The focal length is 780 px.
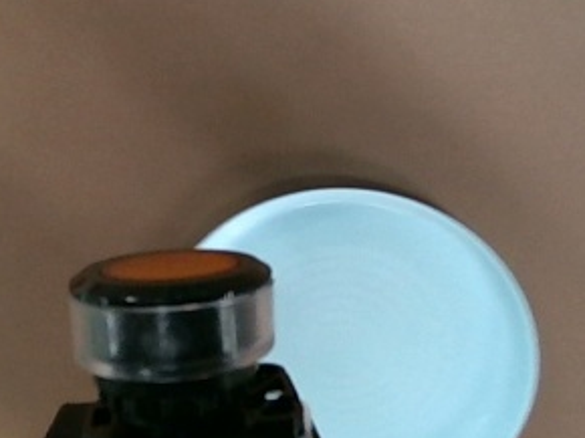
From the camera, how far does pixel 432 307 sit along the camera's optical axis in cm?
38.8

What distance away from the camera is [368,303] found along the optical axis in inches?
15.38

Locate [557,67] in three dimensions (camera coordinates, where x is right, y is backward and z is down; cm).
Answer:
(11.8, -35.1, -6.8)

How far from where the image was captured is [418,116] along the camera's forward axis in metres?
0.362

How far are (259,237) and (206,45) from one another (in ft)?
0.312

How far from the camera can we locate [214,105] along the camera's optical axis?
36.7 centimetres

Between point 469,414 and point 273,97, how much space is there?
188mm

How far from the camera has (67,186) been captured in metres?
0.387

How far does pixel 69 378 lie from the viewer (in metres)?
0.426

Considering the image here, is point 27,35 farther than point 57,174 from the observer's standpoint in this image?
No

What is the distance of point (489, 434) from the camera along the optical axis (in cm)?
40.4

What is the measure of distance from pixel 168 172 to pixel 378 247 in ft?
0.354

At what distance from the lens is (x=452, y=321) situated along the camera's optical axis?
39.0 centimetres

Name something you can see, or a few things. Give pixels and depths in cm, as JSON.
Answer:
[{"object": "blue plate", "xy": [426, 348], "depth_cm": 39.6}, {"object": "orange switch", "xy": [170, 311], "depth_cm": 12.5}]

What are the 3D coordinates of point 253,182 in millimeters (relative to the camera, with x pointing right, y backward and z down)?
(-19, -379, -18)

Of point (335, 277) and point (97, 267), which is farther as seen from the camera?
point (335, 277)

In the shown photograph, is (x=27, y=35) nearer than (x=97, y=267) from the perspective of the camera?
No

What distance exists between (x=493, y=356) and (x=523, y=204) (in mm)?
77
